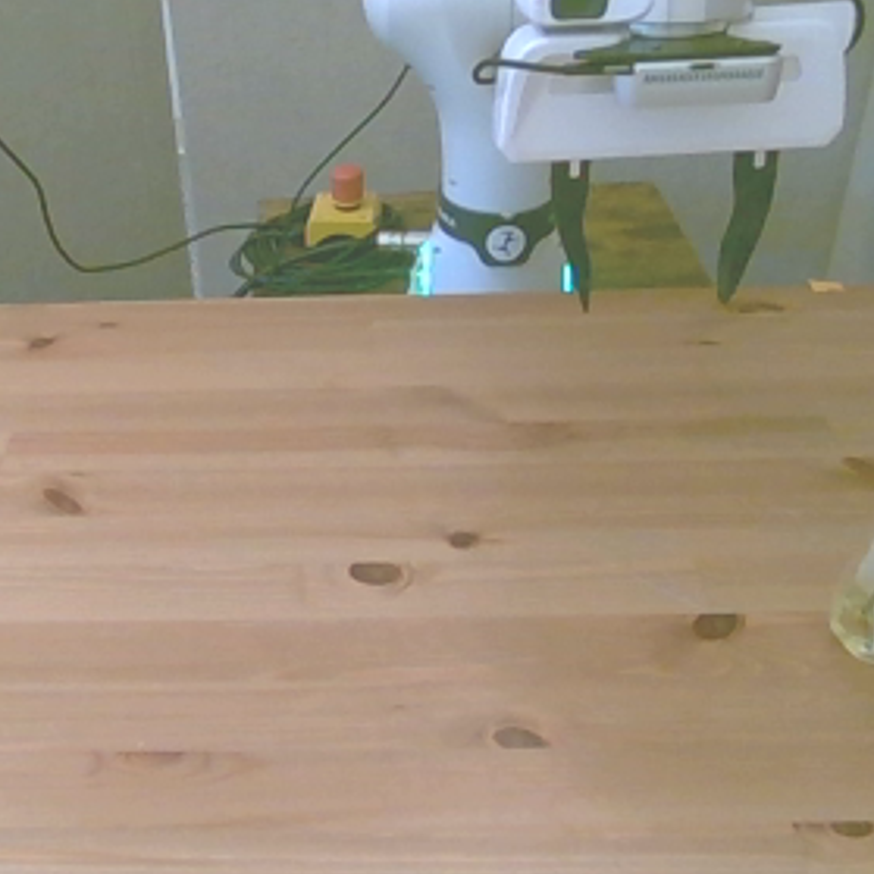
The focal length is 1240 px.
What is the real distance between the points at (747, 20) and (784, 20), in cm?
2.0
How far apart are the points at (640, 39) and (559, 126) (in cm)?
6.4
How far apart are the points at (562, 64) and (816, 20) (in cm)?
13.8
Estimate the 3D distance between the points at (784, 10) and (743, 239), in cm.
13.1
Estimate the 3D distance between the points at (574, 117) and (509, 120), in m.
0.038
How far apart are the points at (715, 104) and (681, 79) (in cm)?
2.5
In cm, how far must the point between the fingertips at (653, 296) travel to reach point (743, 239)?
6.3
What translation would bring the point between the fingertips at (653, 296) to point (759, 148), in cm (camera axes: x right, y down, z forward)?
4.7, -8.1, -5.3
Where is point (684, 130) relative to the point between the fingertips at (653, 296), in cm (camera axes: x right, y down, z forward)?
0.0, -9.0, -6.4
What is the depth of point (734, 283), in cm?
75.3
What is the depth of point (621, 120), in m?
0.703
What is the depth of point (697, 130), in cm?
70.5
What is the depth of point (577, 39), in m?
0.675
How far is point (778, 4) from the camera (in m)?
0.688
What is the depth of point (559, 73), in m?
0.695
